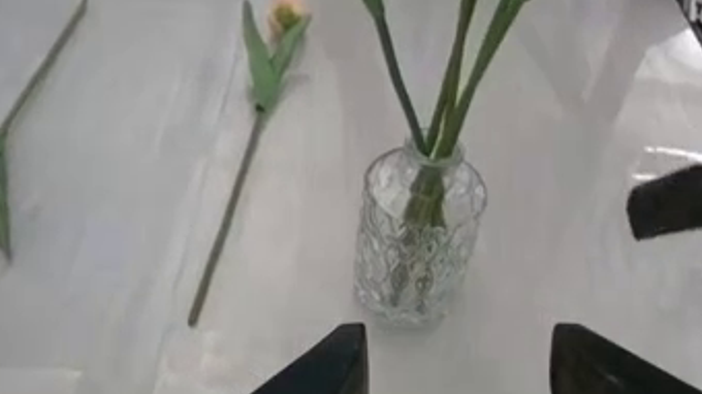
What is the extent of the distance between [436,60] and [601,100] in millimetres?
144

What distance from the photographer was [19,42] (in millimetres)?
532

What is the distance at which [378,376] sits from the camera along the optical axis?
1.148 feet

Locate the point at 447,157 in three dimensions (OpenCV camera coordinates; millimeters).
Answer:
(46, -18, 317)

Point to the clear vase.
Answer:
[420, 236]

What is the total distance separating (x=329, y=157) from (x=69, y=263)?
0.179 meters

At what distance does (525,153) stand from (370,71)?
14.5cm

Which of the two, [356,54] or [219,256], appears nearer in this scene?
[219,256]

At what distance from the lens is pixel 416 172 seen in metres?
0.321

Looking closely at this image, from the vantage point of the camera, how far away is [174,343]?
0.355 m

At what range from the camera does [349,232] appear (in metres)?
0.422

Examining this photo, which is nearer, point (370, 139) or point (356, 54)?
point (370, 139)

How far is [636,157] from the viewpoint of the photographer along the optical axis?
50.8cm

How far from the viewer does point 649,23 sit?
665mm

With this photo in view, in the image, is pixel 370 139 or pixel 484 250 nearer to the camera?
pixel 484 250

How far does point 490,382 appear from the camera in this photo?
13.90 inches

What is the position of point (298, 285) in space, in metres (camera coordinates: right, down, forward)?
(-0.030, 0.052, 0.389)

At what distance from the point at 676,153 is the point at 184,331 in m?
0.394
